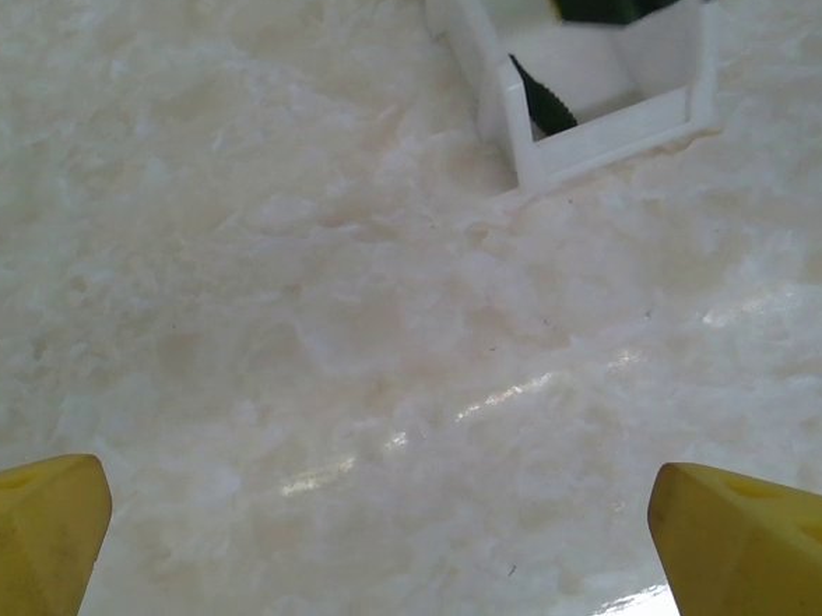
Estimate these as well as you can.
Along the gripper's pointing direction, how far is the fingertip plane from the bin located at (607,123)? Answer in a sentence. For the fingertips to be even with the bin located at (607,123), the arm must advance 25.0 cm.
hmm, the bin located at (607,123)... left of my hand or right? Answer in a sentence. With respect to the fingers, the bin located at (607,123) is located on the right.
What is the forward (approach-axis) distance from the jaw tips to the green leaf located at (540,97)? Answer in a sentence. Depth-wise, along the approach, the green leaf located at (540,97) lies in front of the fingers by 29.7 cm.
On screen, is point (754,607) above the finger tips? No.
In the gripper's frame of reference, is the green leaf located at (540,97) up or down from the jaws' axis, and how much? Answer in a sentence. The up/down offset of the green leaf located at (540,97) from the tool axis, in the gripper's frame, is 2.9 cm up.
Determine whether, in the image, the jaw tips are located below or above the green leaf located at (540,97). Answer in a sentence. In the image, the jaw tips are below the green leaf located at (540,97).
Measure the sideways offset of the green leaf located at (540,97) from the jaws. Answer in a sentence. Measured left/right from the fingertips, the green leaf located at (540,97) sits 10.2 cm right.
